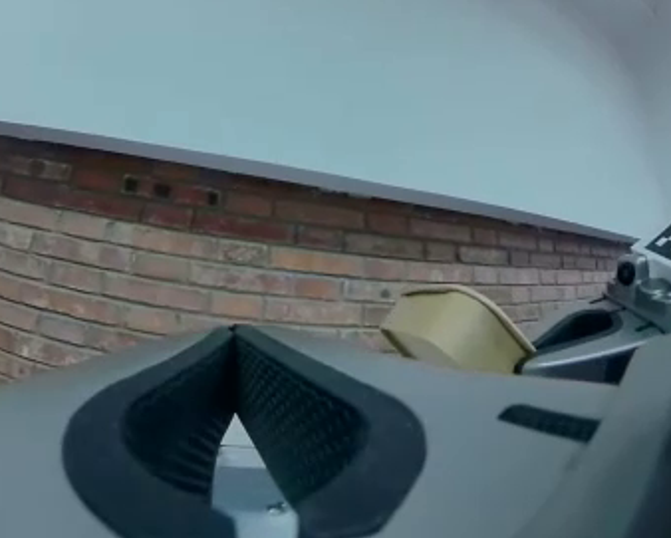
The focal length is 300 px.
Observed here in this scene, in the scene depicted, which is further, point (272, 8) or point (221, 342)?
point (272, 8)

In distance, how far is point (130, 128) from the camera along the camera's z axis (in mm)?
416

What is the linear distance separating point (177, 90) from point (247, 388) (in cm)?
58.8

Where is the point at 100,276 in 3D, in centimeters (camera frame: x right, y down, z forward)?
(-47.4, 4.3, 50.3)

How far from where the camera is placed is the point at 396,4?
746 millimetres

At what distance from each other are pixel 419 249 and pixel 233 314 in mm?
513

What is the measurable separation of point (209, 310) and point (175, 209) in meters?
0.235

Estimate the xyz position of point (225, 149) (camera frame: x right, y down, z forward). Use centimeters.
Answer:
(-19.7, -22.0, 50.1)

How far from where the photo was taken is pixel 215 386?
99 millimetres

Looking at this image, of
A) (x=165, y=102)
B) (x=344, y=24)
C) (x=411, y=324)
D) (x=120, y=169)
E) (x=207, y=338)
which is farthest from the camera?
(x=344, y=24)

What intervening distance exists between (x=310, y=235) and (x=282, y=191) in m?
0.122

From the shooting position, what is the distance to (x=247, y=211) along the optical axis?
2.126ft

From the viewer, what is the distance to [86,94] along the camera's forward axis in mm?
370

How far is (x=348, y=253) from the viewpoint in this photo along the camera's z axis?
2.477 ft

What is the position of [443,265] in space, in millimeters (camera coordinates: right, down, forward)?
(300, -4, 885)

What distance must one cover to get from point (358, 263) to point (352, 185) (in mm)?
196

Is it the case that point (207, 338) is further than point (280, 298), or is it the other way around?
point (280, 298)

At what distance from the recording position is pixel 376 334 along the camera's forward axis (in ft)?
2.559

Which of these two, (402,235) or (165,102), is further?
(402,235)

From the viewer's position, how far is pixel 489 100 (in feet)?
2.849

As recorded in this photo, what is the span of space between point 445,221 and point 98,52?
3.271ft

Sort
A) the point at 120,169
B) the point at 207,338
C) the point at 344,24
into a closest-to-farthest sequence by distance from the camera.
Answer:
the point at 207,338 < the point at 120,169 < the point at 344,24

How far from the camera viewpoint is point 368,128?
64.8cm
